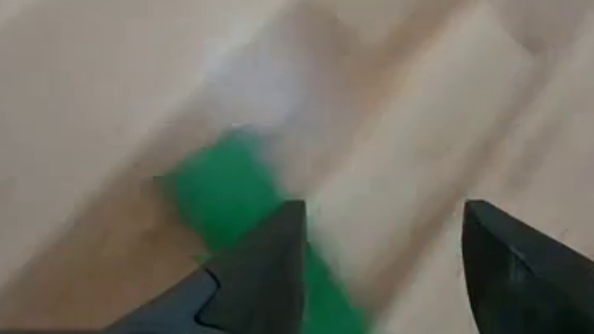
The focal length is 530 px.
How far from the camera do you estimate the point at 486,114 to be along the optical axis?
180 millimetres

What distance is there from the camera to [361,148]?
0.534ft

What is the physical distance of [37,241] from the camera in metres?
0.133

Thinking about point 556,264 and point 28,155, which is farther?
point 28,155

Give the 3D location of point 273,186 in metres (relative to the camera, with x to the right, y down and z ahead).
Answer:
(-0.006, 0.005, 0.149)

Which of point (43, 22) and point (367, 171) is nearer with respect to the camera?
point (43, 22)

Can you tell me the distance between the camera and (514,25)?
0.186 metres

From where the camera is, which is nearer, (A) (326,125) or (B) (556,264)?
(B) (556,264)

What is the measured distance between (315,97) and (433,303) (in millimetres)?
75

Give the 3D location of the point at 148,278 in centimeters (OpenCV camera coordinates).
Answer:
(-3.7, 2.8, 14.1)

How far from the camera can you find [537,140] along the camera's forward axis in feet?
0.614

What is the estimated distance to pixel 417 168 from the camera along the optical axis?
169 mm

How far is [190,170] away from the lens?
14.2cm

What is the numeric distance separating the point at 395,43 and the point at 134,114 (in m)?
0.083

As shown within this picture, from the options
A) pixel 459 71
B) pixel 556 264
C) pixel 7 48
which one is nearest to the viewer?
pixel 556 264

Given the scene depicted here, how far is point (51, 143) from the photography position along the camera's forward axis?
0.134 meters

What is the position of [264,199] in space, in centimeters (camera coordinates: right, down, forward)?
(-0.9, 0.9, 14.6)

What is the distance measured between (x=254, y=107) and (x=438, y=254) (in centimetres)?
7.6

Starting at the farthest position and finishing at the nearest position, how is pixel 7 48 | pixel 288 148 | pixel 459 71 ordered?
pixel 459 71 > pixel 288 148 > pixel 7 48

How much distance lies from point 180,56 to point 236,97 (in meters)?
0.019

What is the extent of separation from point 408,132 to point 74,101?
0.097 m

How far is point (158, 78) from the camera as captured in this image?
143mm

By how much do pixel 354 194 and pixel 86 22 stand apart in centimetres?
8.7
